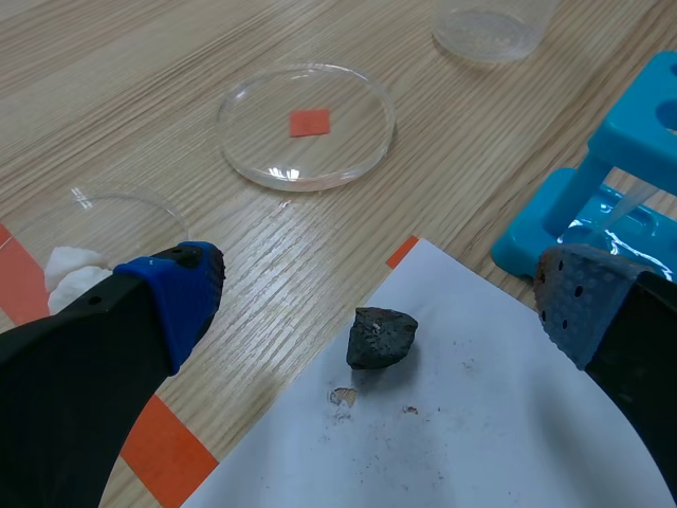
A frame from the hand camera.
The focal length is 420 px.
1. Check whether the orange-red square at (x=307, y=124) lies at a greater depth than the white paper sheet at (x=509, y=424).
yes
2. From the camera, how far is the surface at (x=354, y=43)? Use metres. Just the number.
0.259
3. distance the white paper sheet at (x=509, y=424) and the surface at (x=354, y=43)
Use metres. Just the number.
0.231
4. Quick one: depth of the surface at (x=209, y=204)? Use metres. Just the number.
0.192
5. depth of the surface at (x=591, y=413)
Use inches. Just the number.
5.6
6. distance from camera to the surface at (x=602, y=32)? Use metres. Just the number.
0.264
